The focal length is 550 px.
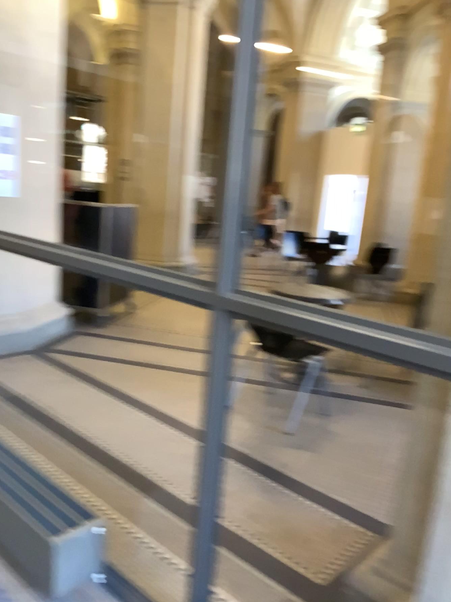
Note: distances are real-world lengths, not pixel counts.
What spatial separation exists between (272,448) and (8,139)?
2975 millimetres

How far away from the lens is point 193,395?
3.79m

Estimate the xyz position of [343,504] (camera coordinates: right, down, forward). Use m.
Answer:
(0.57, 0.97, 2.61)

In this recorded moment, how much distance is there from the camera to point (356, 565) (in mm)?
2156

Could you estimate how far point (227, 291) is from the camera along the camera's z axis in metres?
1.41

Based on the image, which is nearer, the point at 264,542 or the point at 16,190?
the point at 264,542

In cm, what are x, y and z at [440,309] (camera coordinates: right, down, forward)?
(67, 3, 170)

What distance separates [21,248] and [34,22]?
2948 mm

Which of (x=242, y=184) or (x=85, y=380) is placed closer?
(x=242, y=184)

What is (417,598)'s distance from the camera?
1.68 metres

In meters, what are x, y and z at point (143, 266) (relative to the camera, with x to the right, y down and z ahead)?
(-0.25, -0.11, 1.68)

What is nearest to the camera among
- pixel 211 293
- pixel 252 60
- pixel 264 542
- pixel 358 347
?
pixel 358 347

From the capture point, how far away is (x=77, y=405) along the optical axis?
11.5 ft

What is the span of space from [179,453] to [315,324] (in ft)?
6.43

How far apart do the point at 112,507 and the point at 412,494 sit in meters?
1.37

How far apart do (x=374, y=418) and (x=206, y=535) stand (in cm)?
232

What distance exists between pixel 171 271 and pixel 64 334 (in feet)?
11.5

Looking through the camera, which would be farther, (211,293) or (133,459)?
(133,459)

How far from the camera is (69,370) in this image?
4.12 metres

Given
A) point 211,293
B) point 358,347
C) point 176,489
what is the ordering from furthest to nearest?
point 176,489
point 211,293
point 358,347

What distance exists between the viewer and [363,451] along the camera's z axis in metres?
3.15

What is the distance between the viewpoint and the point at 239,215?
1.37 meters

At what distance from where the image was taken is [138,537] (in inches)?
88.8
